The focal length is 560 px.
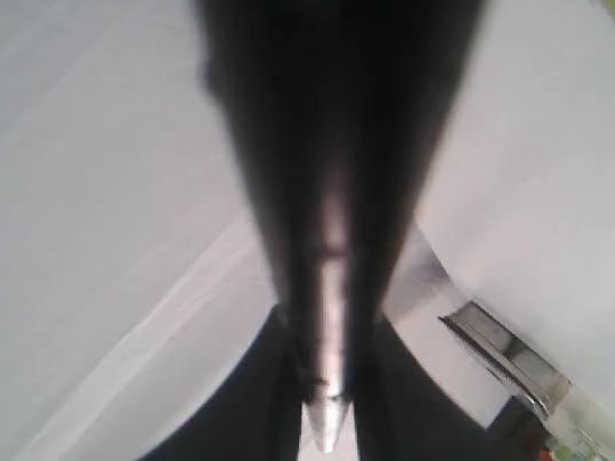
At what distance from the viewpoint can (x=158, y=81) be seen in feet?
1.819

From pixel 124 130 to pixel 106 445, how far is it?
0.470m

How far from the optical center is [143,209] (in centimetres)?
62.3

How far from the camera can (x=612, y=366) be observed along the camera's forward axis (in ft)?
1.957

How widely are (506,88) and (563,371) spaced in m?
0.669

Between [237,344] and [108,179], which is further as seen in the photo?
[237,344]

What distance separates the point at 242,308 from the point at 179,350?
101 mm

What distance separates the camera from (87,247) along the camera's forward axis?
0.607 m

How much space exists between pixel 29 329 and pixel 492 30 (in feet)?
1.843

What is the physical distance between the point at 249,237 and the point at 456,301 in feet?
1.634

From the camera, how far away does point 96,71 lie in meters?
0.514

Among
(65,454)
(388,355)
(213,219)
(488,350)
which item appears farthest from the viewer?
(488,350)

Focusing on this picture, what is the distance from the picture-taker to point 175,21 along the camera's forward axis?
53.1 cm

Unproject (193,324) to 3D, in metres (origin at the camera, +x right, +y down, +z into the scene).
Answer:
(-0.154, 0.126, 0.772)

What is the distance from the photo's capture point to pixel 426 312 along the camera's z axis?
1.159 meters

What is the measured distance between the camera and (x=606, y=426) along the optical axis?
93.1cm

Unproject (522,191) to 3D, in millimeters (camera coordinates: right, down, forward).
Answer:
(156, -29, 406)

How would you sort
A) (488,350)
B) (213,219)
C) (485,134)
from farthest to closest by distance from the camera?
1. (488,350)
2. (213,219)
3. (485,134)

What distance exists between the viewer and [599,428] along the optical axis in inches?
39.21

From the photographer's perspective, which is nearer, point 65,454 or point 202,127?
point 202,127

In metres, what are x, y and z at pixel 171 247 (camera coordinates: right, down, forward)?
(-0.162, 0.019, 0.676)

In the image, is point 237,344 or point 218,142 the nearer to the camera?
point 218,142

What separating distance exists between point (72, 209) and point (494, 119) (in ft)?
1.389
